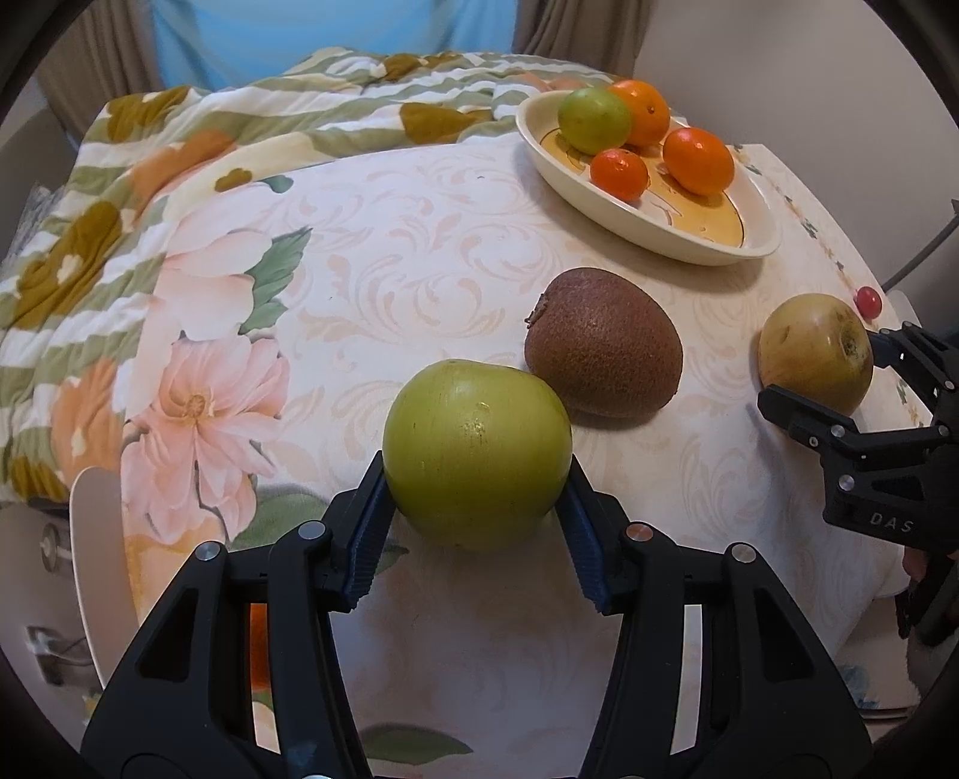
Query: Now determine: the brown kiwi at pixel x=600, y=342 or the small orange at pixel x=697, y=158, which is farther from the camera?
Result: the small orange
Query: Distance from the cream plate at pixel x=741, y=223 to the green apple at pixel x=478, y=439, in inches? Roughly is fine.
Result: approx. 11 in
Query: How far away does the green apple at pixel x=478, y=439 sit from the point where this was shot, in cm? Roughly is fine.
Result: approx. 8 cm
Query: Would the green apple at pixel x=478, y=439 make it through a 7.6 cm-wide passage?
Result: yep
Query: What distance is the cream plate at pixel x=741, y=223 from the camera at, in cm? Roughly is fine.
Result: approx. 21 cm
